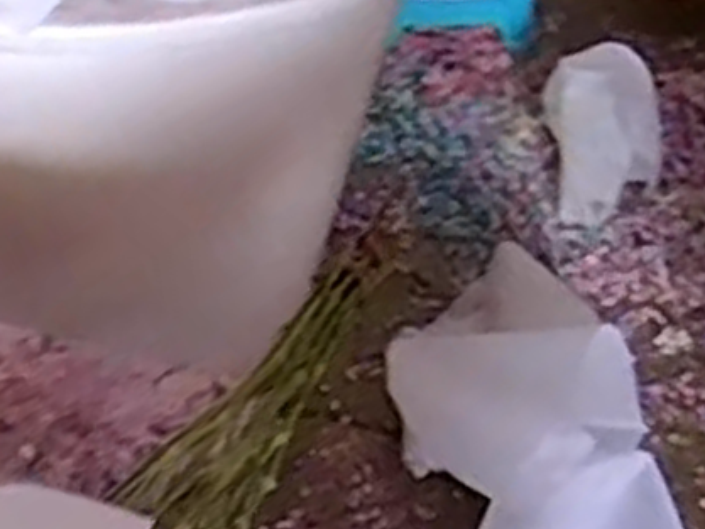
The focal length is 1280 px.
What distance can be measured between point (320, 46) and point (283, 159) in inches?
5.09

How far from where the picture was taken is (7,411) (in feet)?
2.418

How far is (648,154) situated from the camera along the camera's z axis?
87.03 inches

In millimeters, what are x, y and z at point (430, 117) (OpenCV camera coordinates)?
(136, -264, 2333)

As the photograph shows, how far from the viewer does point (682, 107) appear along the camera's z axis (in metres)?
2.378

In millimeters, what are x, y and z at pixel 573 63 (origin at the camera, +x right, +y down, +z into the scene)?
(379, -348, 2266)

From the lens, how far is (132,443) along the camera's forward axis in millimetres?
726

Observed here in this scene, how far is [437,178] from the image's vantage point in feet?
7.108

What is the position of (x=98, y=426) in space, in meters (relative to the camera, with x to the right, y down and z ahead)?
(-0.148, 0.094, 0.734)

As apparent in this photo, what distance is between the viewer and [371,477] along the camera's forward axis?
1.576 meters

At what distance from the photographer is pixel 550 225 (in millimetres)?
2092

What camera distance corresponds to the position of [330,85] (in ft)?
4.600

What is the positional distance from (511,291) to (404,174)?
0.420 meters

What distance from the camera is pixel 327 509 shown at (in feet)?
5.035
